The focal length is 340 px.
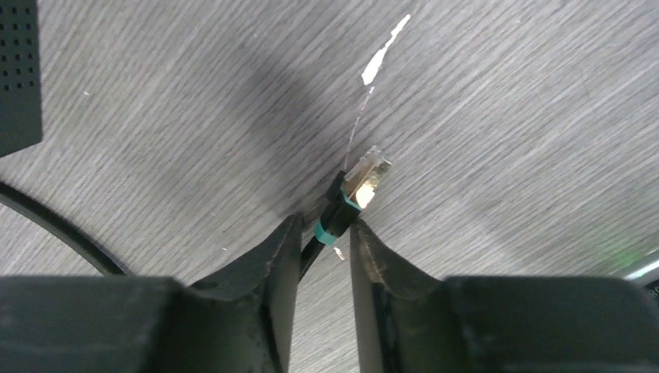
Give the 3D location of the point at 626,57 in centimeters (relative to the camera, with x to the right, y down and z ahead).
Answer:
(10.6, -4.7, 11.9)

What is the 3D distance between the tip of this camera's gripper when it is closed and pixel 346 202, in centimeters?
2.6

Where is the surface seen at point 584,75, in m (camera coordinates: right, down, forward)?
(0.093, -0.041, 0.122)

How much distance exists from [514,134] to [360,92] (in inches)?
2.50

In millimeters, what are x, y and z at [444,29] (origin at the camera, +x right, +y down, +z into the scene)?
(40, -55, 117)

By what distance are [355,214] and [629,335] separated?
4.01 inches

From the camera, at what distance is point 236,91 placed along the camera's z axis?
0.418 feet

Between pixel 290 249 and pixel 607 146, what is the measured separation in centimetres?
13.2

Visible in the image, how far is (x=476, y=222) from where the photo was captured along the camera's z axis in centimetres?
15.1

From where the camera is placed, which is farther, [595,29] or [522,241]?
[522,241]

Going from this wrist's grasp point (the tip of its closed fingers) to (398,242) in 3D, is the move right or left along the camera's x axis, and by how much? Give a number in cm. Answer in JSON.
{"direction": "right", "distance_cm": 3.4}

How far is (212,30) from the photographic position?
11.8cm

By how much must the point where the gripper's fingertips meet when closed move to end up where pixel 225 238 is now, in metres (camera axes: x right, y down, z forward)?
(-0.046, 0.007, 0.008)

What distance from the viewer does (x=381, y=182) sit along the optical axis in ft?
0.468

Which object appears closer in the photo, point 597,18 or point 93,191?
point 597,18

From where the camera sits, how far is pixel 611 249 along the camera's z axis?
0.155 metres

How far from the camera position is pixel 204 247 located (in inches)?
6.30

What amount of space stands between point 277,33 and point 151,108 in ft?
0.190

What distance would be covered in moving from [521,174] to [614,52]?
0.052m

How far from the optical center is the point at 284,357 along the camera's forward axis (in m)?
0.095

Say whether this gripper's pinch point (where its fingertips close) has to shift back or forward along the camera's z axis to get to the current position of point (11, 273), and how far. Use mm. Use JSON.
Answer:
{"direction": "forward", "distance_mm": 20}

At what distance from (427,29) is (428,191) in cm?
6.4

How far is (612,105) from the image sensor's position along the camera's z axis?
4.98 inches

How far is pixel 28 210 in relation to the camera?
0.149 meters

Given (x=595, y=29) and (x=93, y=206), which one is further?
(x=93, y=206)
